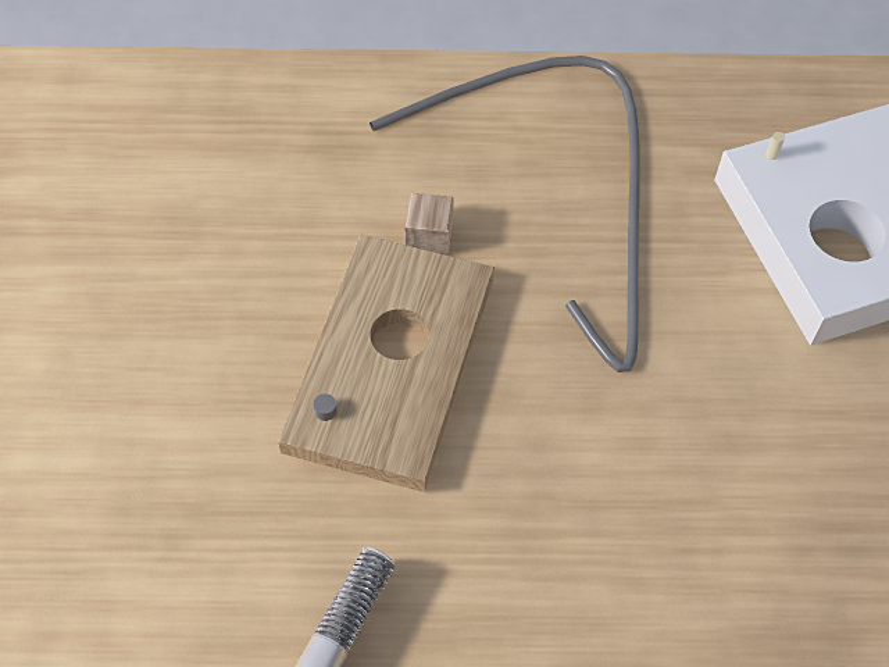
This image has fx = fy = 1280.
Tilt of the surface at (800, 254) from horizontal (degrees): 0
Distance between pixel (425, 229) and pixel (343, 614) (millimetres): 232
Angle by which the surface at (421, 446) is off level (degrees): 0
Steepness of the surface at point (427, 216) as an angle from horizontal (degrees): 0
